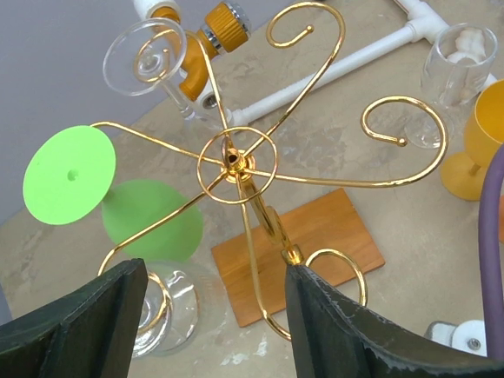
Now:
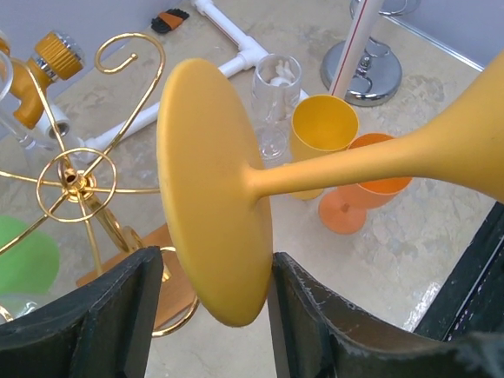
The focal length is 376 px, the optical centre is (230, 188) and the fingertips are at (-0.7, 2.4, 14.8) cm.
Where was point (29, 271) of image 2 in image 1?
[178, 239]
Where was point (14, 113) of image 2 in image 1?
[180, 85]
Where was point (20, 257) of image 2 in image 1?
[172, 225]
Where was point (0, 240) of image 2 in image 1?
[157, 206]
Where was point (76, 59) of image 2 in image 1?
[243, 30]
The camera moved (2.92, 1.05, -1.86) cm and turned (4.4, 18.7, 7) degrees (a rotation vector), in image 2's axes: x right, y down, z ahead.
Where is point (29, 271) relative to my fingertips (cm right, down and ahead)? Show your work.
In image 1: (178, 239)
Lens distortion: small, but there's too little parallax to triangulate reliably
Depth ≈ 33.4 cm
Right of the camera ≈ -18.0 cm
Down from the camera ≈ 7.5 cm
Offset = (right, down, depth) - fingertips = (-18.0, 7.5, 33.4) - (-0.7, 2.4, 14.8) = (-17.3, 5.1, 18.6) cm
Between the fingers? no
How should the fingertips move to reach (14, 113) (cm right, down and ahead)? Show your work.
In image 1: (180, 85)
Lens distortion: small, but there's too little parallax to triangulate reliably
Depth ≈ 31.7 cm
Right of the camera ≈ -18.4 cm
Down from the camera ≈ -6.4 cm
Offset = (right, down, depth) - fingertips = (-18.4, -6.4, 31.7) - (-0.7, 2.4, 14.8) = (-17.7, -8.8, 16.9) cm
Between the fingers? no
